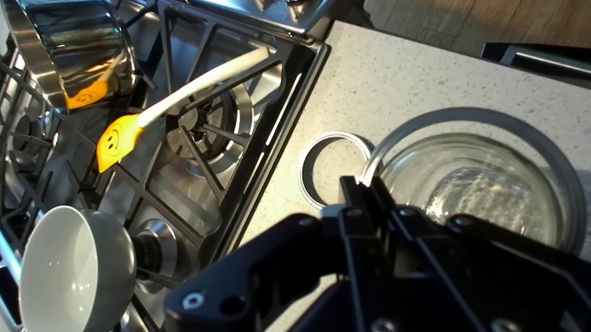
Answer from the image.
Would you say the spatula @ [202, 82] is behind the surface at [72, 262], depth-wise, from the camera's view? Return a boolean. false
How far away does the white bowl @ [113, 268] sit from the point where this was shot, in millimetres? Maybe 406 mm.
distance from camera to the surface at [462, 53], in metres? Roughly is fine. Estimated at 0.32 m.
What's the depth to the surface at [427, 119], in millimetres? The surface at [427, 119] sits about 192 mm away.
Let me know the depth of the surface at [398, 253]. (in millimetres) The surface at [398, 253] sits about 126 mm away.
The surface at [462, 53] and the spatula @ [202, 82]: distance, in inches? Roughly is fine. Roughly 12 in in a straight line.
